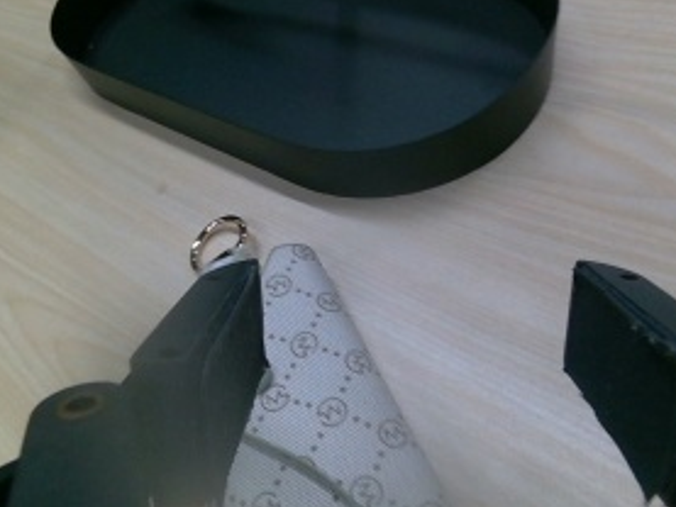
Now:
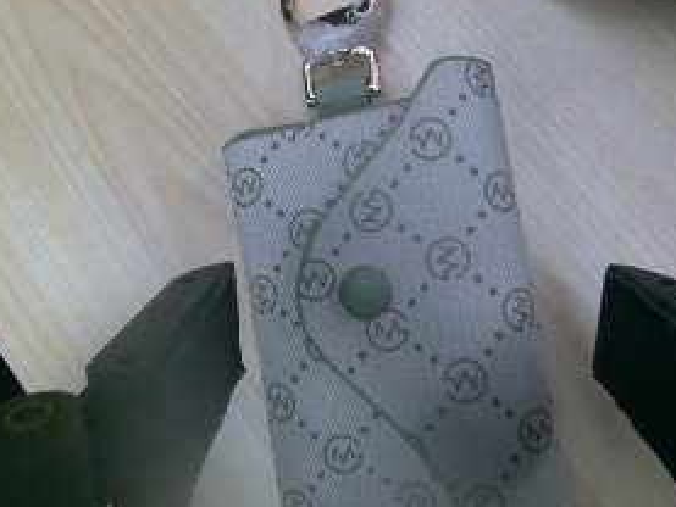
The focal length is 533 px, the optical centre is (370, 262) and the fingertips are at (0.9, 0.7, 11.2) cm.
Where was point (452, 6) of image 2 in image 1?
[291, 236]
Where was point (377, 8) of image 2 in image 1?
[246, 246]
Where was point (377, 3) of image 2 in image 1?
[245, 244]
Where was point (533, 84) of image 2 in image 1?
[348, 258]
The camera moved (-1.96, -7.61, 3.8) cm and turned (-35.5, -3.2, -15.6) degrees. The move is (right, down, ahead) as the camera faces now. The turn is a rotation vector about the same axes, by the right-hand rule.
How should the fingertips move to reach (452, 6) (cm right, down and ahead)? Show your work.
In image 1: (291, 236)
Lens distortion: small
With the camera's turn undone = (291, 236) rotated by (35.5, 3.2, 15.6) degrees = (371, -177)
Parallax in y = -177 - 6 = -183 px
Pixels from centre = -177 - 262 = -439 px
Depth = (focal length * move down - pixels from centre * move ahead) / parallax = (533 * (-7.61) - (-439) * 3.8) / (-183) = (-4056.13 - (-1668.2)) / (-183) = -2387.93 / (-183) = 13.0 cm
Right of the camera = (x - centre x) * depth / focal length = (452 - 370) * 13.0 / 533 = 2.0 cm
Down from the camera = (y - centre y) * depth / focal length = (6 - 262) * 13.0 / 533 = -6.2 cm
Offset = (right, down, depth) - fingertips = (2.0, -6.2, 13.0) - (0.9, 0.7, 11.2) = (1.1, -6.9, 1.8) cm
Between the fingers? no
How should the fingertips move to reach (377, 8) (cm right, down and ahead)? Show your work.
In image 1: (246, 246)
Lens distortion: small
With the camera's turn undone = (246, 246) rotated by (35.5, 3.2, 15.6) degrees = (313, -178)
Parallax in y = -178 - 8 = -186 px
Pixels from centre = -178 - 262 = -440 px
Depth = (focal length * move down - pixels from centre * move ahead) / parallax = (533 * (-7.61) - (-440) * 3.8) / (-186) = (-4056.13 - (-1672)) / (-186) = -2384.13 / (-186) = 12.8 cm
Right of the camera = (x - centre x) * depth / focal length = (377 - 370) * 12.8 / 533 = 0.2 cm
Down from the camera = (y - centre y) * depth / focal length = (8 - 262) * 12.8 / 533 = -6.1 cm
Offset = (right, down, depth) - fingertips = (0.2, -6.1, 12.8) - (0.9, 0.7, 11.2) = (-0.7, -6.8, 1.6) cm
Between the fingers? no
